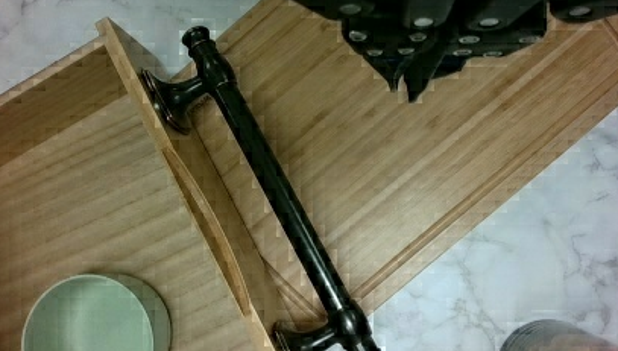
Locate the dark bar handle with one point. If it isn't there, say "unknown".
[281, 199]
In the actual world, pixel [280, 290] is how far from pixel [377, 316]? In cm, please. A rough figure will do.
9 centimetres
Give a pixel on a cutting board, and its distance along the optical axis in cm. If it isn't there, say "unknown".
[441, 169], 43 centimetres
For this image, determine the depth of pixel [589, 272]. In cm, please. A rough figure will do.
42 centimetres
